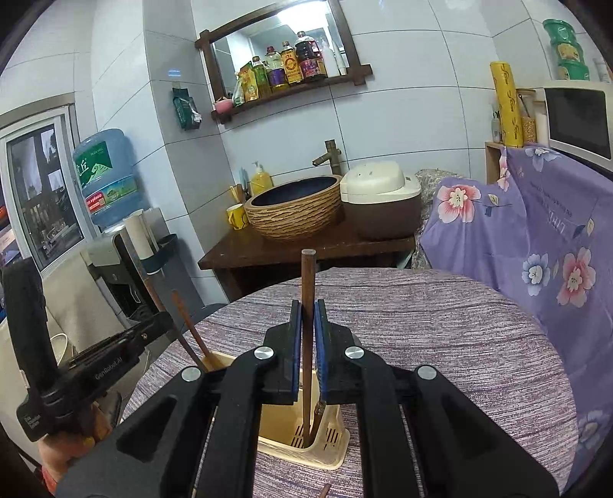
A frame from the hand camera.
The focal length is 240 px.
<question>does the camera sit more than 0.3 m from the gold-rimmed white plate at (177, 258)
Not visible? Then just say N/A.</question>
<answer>N/A</answer>
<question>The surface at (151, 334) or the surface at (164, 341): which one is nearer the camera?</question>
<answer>The surface at (151, 334) is the nearer one.</answer>
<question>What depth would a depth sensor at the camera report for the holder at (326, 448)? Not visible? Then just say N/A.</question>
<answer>Somewhere near 0.144 m.</answer>
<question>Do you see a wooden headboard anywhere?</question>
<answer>No</answer>
